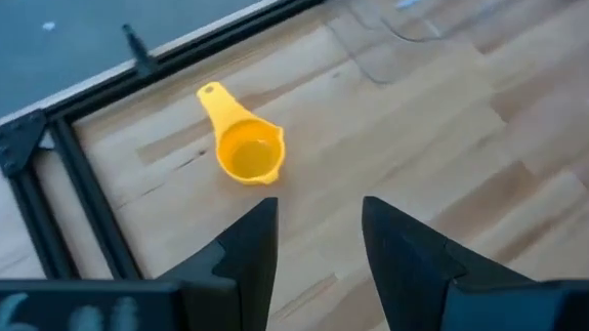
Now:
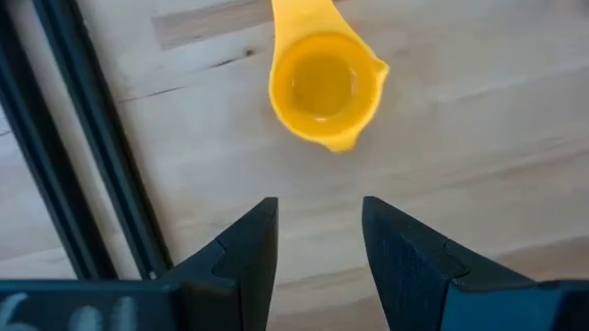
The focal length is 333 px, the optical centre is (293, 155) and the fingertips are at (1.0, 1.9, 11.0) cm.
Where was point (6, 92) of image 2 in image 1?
[36, 226]
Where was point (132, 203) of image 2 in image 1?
[129, 273]
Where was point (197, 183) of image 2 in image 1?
[179, 250]
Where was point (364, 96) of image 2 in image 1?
[275, 147]
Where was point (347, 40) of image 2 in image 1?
[255, 121]
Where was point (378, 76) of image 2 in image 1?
[278, 135]
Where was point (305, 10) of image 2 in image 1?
[228, 111]
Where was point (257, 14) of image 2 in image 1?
[203, 130]
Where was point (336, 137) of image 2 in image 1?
[267, 174]
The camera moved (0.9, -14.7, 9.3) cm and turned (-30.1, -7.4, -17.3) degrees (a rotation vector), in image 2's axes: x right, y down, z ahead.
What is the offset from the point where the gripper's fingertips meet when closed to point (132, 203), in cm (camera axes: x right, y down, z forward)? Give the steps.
Match in image 1: (129, 273)
Lens distortion: small
Without the rotation = (129, 273) rotated by (30.1, 7.4, 17.3) degrees = (181, 49)
Parallax in y = 49 - 203 = -154 px
Pixels from centre = 49 - 155 = -106 px
Depth = (focal length · move down - pixels from centre · move ahead) / parallax = (333 · (-14.7) - (-106) · 9.3) / (-154) = (-4895.1 - (-985.8)) / (-154) = -3909.3 / (-154) = 25.4 cm
Right of the camera = (x - centre x) · depth / focal length = (132 - 293) · 25.4 / 333 = -12.3 cm
Down from the camera = (y - centre y) · depth / focal length = (203 - 155) · 25.4 / 333 = 3.7 cm
Offset = (right, down, depth) - fingertips = (-12.3, 3.7, 25.4) - (1.0, 1.9, 11.0) = (-13.3, 1.8, 14.4) cm
Between the fingers? no
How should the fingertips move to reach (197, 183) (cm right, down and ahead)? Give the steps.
Match in image 1: (179, 250)
Lens distortion: small
Without the rotation = (179, 250) rotated by (30.1, 7.4, 17.3) degrees = (228, 42)
Parallax in y = 42 - 183 = -141 px
Pixels from centre = 42 - 155 = -113 px
Depth = (focal length · move down - pixels from centre · move ahead) / parallax = (333 · (-14.7) - (-113) · 9.3) / (-141) = (-4895.1 - (-1050.9)) / (-141) = -3844.2 / (-141) = 27.3 cm
Right of the camera = (x - centre x) · depth / focal length = (197 - 293) · 27.3 / 333 = -7.9 cm
Down from the camera = (y - centre y) · depth / focal length = (183 - 155) · 27.3 / 333 = 2.3 cm
Offset = (right, down, depth) - fingertips = (-7.9, 2.3, 27.3) - (1.0, 1.9, 11.0) = (-8.9, 0.4, 16.3) cm
Between the fingers? no
